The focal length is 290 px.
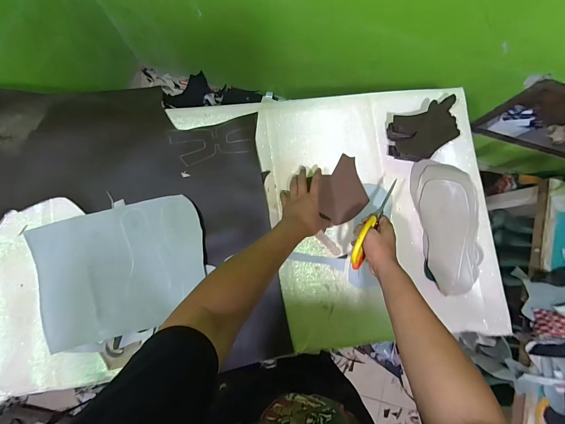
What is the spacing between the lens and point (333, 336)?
654mm

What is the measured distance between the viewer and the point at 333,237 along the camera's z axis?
27.36 inches

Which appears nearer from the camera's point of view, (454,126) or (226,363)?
(226,363)

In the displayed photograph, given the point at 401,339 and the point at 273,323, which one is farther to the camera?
the point at 273,323

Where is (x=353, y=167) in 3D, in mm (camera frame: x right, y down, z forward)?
(172, -107, 709)

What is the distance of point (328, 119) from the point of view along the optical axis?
716 mm

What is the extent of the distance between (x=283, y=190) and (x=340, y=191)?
13.9 cm

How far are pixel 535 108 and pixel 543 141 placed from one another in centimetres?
18.1

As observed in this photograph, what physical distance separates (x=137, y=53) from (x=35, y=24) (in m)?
0.395

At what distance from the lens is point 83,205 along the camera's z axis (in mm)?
649

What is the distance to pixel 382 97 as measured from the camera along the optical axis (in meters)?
0.728

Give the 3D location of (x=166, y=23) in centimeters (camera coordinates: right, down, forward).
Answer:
(-44.7, -72.1, 111.5)

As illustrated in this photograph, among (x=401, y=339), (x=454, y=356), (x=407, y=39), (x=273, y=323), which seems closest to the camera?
(x=454, y=356)

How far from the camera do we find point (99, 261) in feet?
2.067

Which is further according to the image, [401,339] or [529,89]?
[529,89]

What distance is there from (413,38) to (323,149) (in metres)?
0.558

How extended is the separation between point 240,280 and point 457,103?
0.692 metres

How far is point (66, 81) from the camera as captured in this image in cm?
103.8

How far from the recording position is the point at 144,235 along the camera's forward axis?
65.3cm

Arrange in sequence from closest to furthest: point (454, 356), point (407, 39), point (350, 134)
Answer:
point (454, 356) < point (350, 134) < point (407, 39)

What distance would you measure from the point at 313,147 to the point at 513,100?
0.840 metres

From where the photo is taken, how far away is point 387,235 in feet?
1.813

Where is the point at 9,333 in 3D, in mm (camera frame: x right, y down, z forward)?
(-583, 259, 621)
